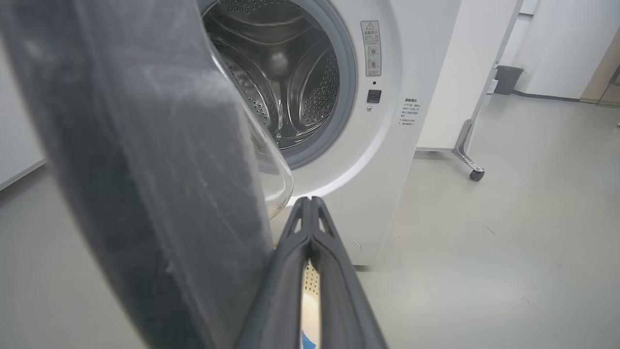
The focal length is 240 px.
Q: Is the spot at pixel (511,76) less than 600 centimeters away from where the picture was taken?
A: yes
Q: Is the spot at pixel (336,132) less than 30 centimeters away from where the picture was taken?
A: no
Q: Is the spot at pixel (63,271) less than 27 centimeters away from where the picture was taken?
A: no
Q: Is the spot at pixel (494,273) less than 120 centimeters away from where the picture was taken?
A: yes
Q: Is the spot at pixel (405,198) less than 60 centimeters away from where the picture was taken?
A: no
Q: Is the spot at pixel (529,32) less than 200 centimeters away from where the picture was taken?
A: no
